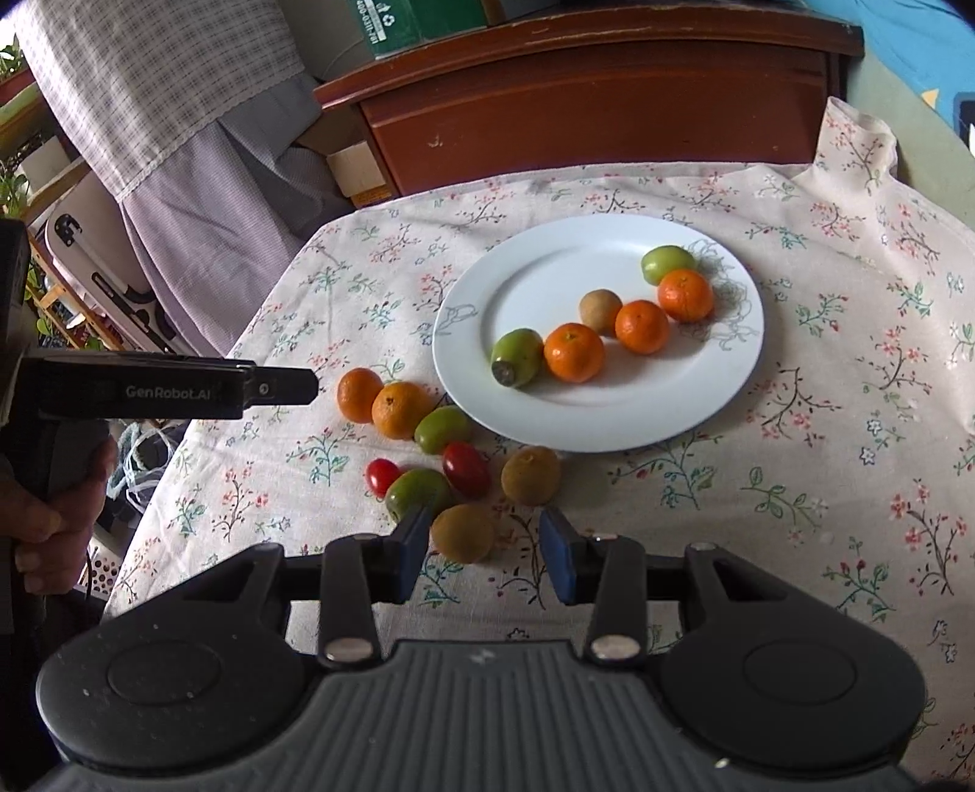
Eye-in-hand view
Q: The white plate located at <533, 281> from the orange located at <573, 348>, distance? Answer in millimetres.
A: 98 millimetres.
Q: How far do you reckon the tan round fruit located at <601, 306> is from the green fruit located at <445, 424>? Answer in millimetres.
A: 109 millimetres.
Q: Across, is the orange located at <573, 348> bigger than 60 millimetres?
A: No.
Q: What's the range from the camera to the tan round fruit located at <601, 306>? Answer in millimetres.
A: 246 millimetres.
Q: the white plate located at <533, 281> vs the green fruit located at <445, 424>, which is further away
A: The white plate.
